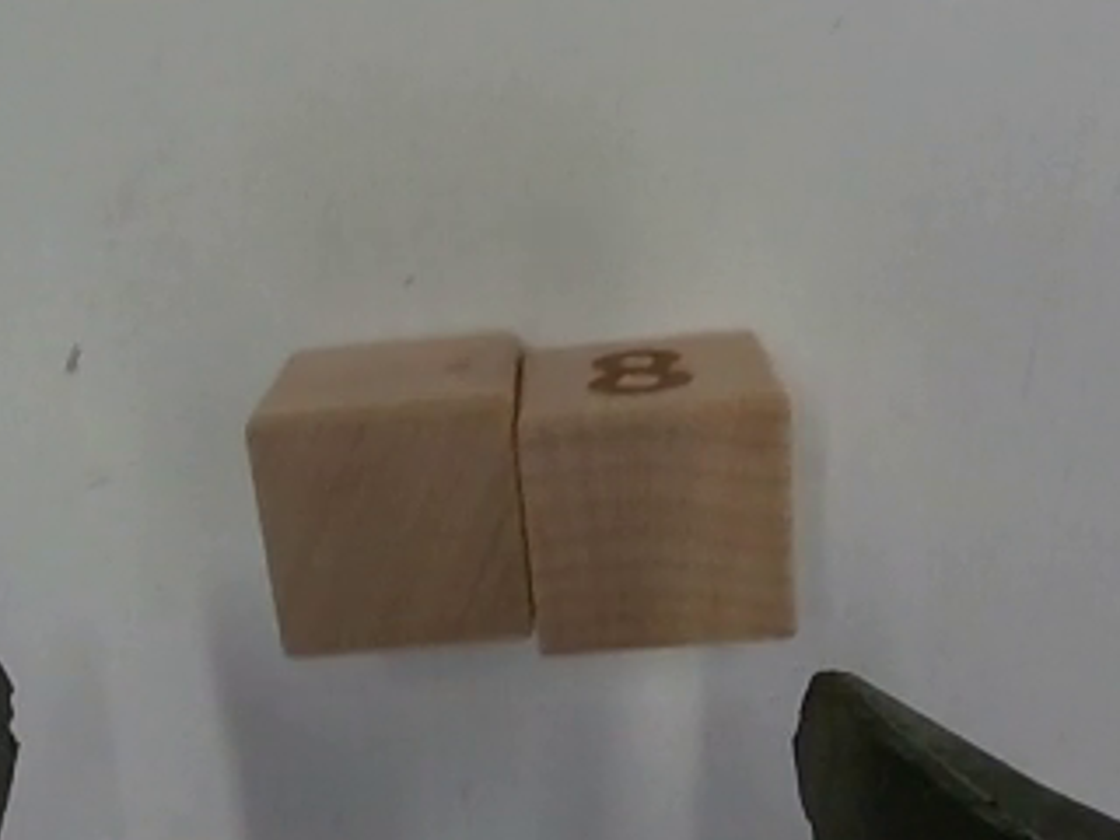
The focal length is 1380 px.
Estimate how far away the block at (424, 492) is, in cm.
15.6
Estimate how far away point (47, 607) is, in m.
0.196
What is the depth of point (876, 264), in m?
0.168
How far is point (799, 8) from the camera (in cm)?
15.8
